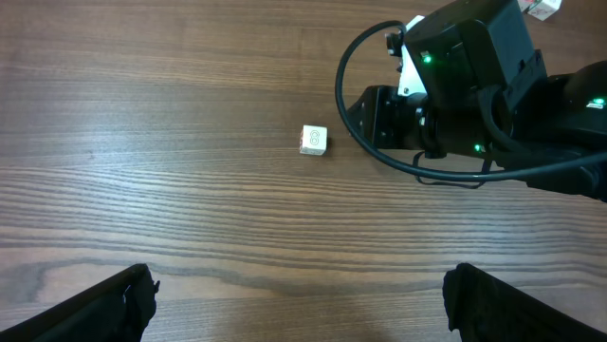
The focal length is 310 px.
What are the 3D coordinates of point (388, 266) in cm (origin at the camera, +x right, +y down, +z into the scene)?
(10.7, 12.1, 39.4)

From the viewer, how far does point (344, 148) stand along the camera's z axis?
16.56 inches

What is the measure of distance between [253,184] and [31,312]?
27.7 cm

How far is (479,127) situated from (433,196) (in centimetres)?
20.4

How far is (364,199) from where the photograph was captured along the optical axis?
1.341 feet

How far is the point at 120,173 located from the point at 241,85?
188 mm

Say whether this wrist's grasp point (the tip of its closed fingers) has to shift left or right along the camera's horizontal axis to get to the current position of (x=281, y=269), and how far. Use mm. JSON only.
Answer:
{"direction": "left", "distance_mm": 28}

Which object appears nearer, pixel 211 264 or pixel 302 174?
pixel 211 264

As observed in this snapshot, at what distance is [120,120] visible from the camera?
1.277 feet

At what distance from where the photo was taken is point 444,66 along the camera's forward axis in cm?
21.4

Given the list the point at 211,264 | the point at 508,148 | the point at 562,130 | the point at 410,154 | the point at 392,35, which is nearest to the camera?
the point at 562,130

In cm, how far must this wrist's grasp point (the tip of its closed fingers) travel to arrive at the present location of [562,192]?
19.2

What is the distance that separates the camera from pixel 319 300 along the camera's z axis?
0.37m

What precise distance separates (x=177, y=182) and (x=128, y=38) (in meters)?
0.21

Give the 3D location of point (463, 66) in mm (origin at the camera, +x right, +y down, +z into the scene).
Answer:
(107, -71, 207)

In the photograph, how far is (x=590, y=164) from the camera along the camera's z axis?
17.6cm

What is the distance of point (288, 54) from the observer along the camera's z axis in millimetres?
440

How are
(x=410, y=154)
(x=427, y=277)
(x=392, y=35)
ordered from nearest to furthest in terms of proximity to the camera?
(x=392, y=35), (x=427, y=277), (x=410, y=154)

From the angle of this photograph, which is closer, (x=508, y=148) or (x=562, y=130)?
(x=562, y=130)

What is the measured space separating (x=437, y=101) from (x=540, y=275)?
34.8 centimetres

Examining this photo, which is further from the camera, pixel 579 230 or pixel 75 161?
pixel 579 230

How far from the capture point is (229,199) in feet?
1.26

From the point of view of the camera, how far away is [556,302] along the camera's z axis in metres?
0.41

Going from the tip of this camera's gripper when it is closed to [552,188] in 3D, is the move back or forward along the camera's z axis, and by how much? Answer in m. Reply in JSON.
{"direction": "forward", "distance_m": 0.102}

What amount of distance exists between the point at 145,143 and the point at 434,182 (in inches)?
15.21

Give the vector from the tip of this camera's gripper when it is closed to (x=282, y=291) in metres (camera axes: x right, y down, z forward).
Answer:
(-0.027, 0.110, 0.276)

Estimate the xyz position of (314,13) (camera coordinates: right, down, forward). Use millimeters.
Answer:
(14, -237, 461)
